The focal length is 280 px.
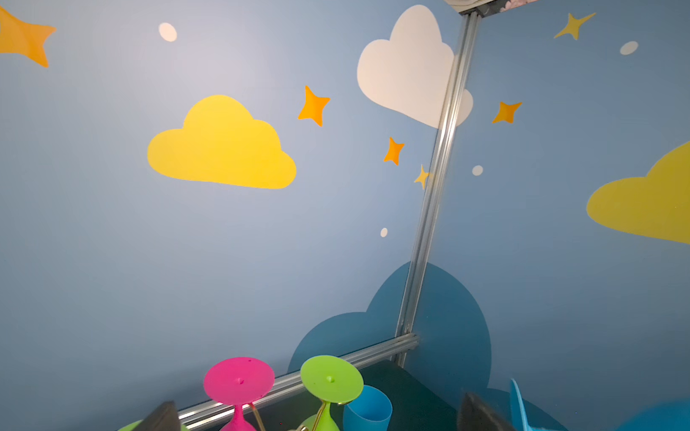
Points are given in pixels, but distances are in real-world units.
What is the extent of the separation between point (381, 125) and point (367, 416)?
1.879 feet

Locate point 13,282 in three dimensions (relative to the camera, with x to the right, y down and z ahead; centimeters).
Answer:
(-43.8, 8.0, 32.7)

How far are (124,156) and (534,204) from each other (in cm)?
79.8

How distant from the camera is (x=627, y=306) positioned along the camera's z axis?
0.576 meters

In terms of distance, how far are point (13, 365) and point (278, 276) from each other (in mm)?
415

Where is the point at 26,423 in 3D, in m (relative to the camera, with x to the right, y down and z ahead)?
(-0.479, 0.289, 0.353)

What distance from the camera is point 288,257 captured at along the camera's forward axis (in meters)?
0.595

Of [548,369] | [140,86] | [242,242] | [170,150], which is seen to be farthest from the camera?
[548,369]

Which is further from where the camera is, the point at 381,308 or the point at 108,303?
the point at 381,308

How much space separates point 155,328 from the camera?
1.467 ft

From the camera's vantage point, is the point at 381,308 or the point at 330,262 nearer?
the point at 330,262

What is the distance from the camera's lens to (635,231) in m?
0.579

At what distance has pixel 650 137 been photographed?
57.8 cm

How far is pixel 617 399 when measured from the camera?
22.55 inches

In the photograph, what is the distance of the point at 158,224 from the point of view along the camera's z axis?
425mm

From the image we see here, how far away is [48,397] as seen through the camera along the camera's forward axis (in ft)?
1.198

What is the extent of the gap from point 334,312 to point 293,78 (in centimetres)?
50.6

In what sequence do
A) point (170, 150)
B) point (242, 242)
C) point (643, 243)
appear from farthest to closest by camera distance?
point (643, 243) → point (242, 242) → point (170, 150)

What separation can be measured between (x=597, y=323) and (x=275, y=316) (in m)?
0.654

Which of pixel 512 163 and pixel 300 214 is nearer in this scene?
pixel 300 214

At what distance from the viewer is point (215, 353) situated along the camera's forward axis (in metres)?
0.525

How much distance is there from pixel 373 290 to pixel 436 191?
0.319 metres

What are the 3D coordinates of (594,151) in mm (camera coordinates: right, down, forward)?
(484, -112, 631)
